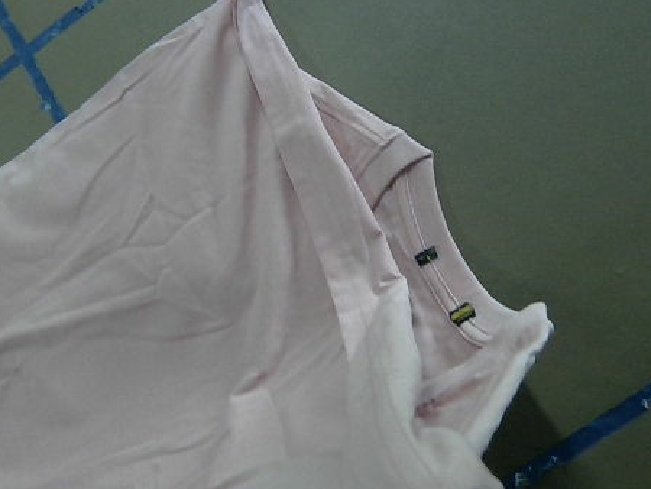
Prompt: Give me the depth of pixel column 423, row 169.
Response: approximately 379 mm

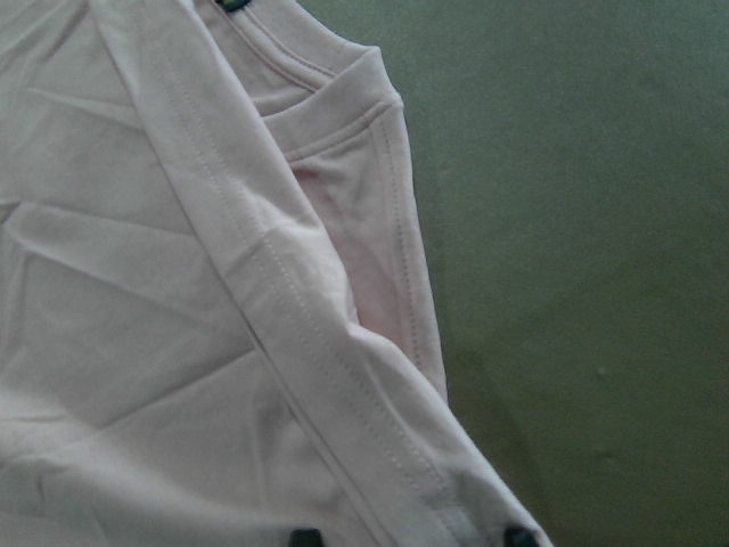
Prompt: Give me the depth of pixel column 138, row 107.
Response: approximately 194 mm

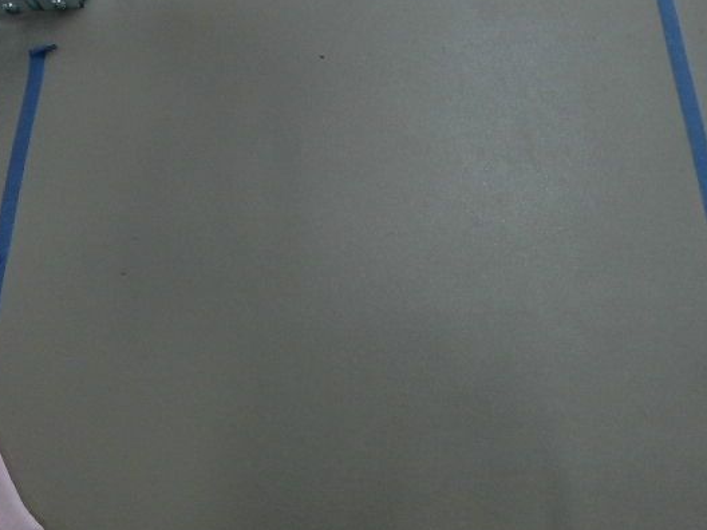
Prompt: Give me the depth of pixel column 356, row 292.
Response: approximately 332 mm

